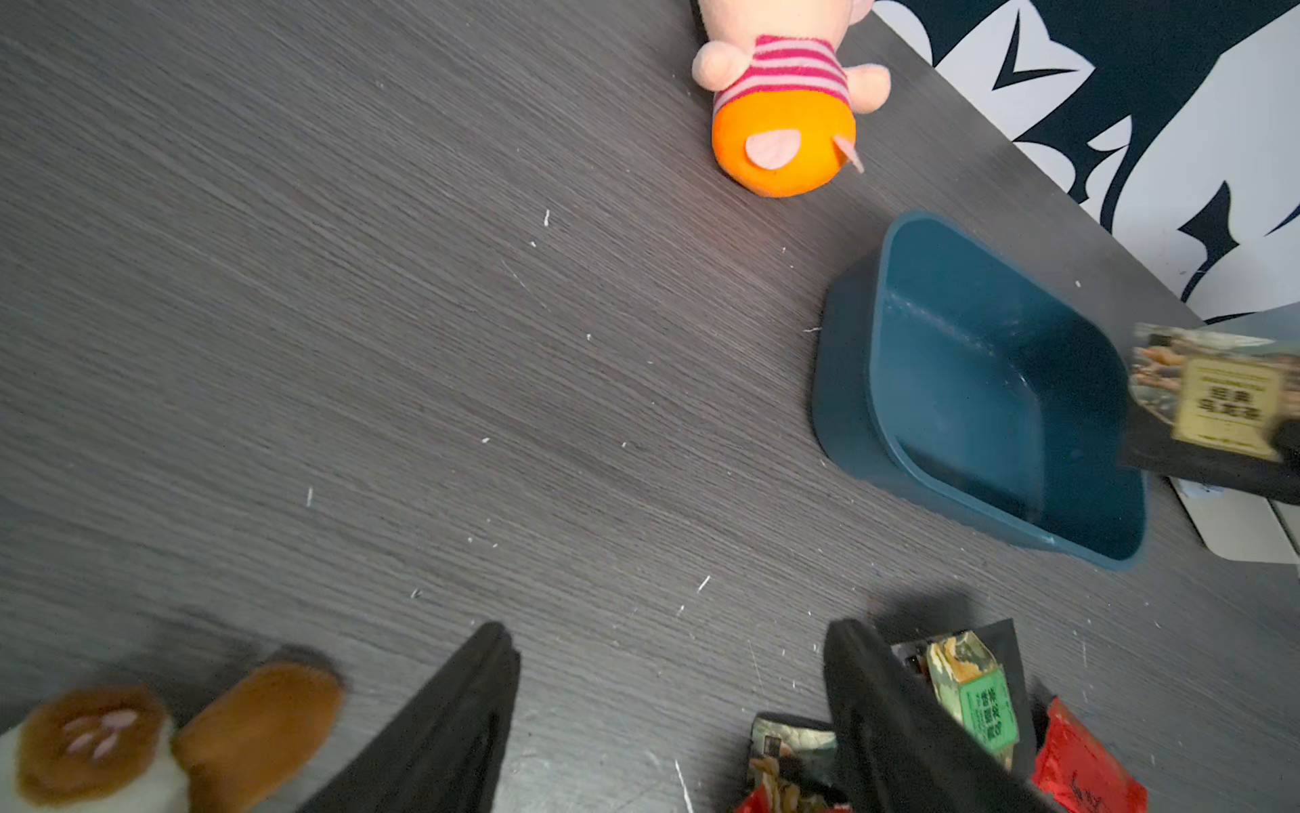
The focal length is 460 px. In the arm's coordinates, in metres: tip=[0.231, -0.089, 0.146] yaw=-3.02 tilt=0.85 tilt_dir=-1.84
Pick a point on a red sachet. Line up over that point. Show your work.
Red sachet: at (1080, 774)
Spot straight below the gripper: (543, 593)
Gap right in the picture ≈ 0.352 m
Gap up in the picture ≈ -0.115 m
Picture right, in the arm's axes = (cos(yaw), sin(yaw)) = (cos(-3.02), sin(-3.02)) = (-0.993, -0.121)
Picture up, in the arm's axes = (-sin(yaw), cos(yaw)) = (0.121, -0.993)
Move = gap right * picture right + gap up * picture up = 0.352 * (-0.993, -0.121) + (-0.115) * (0.121, -0.993) = (-0.363, 0.072) m
Goal = tip + move = (0.231, -0.089) + (-0.363, 0.072) = (-0.132, -0.017) m
Distance to move = sqrt((-0.363)^2 + 0.072^2) = 0.370 m
Lined up before moving (within 0.02 m)? 0.370 >= 0.02, so no
